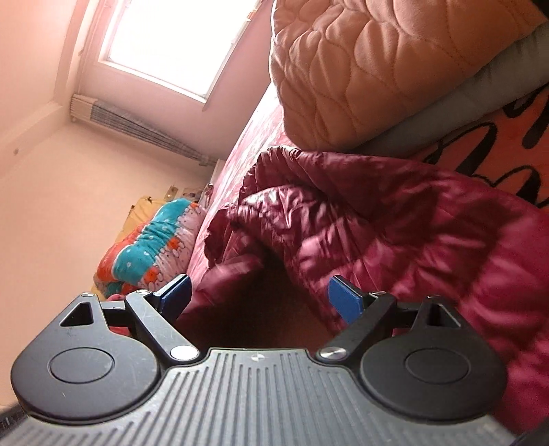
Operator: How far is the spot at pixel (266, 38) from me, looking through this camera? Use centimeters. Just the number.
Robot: 191.6
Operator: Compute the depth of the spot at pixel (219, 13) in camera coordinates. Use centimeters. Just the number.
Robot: 177.7
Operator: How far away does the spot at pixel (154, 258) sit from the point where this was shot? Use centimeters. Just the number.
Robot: 109.8
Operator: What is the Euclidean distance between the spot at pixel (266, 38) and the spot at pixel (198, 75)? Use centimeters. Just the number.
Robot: 79.3
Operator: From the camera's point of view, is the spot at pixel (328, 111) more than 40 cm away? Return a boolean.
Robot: False
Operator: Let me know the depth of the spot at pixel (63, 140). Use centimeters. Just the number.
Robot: 197.8
